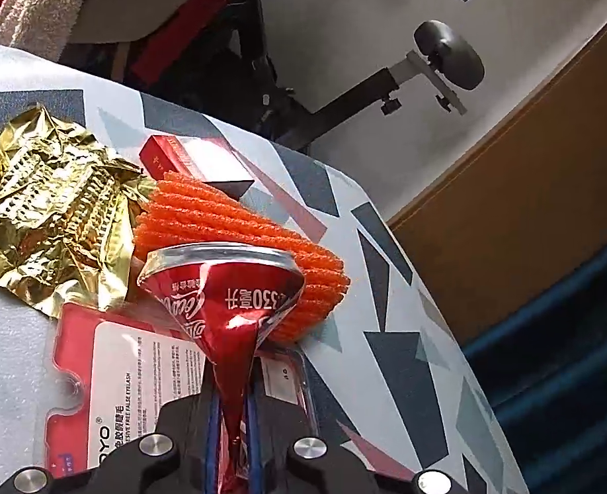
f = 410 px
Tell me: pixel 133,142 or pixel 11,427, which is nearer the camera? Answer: pixel 11,427
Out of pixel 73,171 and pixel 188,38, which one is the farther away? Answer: pixel 188,38
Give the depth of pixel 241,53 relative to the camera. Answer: 102.9 cm
